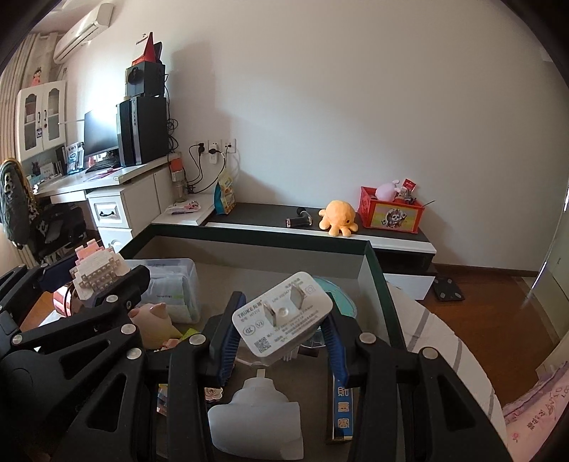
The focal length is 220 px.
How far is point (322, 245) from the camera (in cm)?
24.4
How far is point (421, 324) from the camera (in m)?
0.192
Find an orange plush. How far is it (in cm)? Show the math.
Location: (338, 217)
Edges: (322, 218), (354, 218)
Size in the image = 354 - 322 = 32 px
Actual size ≈ 15.3 cm
Distance from the camera = focal length · actual size / size in the image = 220 · 15.3 / 32 = 105.2 cm
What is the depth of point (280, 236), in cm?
24.6
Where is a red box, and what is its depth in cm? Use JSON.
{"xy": [378, 214], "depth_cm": 102.7}
